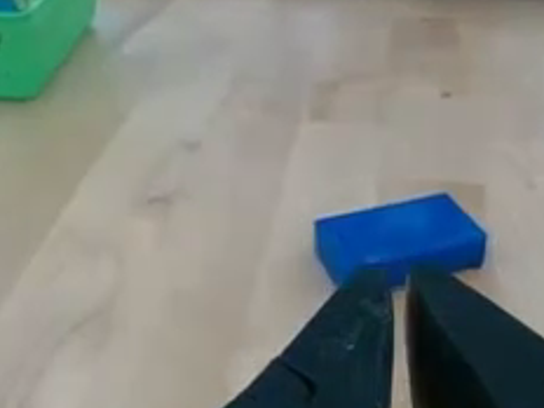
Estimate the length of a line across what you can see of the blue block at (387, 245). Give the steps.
Actual size ≈ 6.5 cm
Edge pixels: (321, 260), (479, 226)
Size in pixels = √((479 - 321)² + (260 - 226)²) = 162 px
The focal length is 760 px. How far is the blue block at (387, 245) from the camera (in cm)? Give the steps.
Depth = focal length × actual size / size in pixels = 760 × 6.5 / 162 = 30.5 cm
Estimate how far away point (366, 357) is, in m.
0.07
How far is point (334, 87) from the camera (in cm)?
44.8
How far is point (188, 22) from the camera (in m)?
0.53
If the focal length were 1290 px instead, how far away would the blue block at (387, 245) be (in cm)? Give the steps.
Depth = focal length × actual size / size in pixels = 1290 × 6.5 / 162 = 51.8 cm
